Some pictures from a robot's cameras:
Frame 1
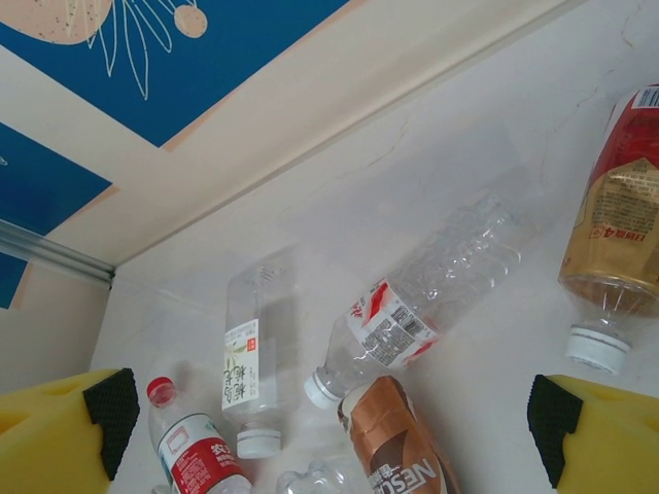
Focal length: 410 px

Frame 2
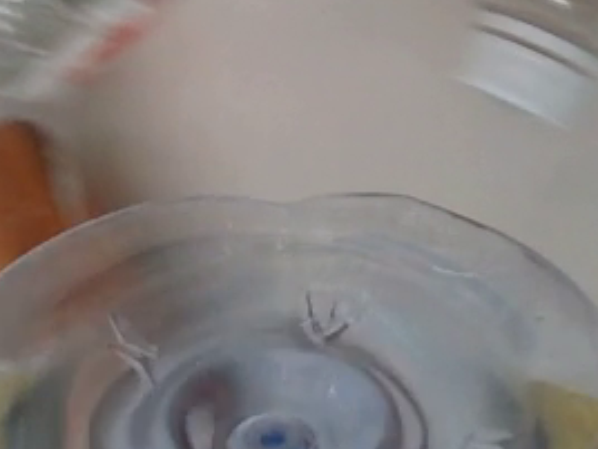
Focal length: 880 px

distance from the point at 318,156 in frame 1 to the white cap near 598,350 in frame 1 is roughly 40.8 cm
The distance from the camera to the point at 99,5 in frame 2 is 23.0 cm.
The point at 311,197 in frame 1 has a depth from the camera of 52.8 cm.
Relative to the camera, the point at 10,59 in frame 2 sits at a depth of 23.0 cm.
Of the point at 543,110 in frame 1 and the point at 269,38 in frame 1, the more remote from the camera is the point at 269,38 in frame 1.
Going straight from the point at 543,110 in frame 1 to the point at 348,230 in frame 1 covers 22.5 cm.
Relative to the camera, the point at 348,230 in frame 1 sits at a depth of 46.2 cm.
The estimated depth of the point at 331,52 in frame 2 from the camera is 25.7 cm.
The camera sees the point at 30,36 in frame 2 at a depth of 22.8 cm.
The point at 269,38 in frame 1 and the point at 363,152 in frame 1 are 16.9 cm apart.
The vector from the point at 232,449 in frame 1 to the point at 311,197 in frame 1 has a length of 30.9 cm.
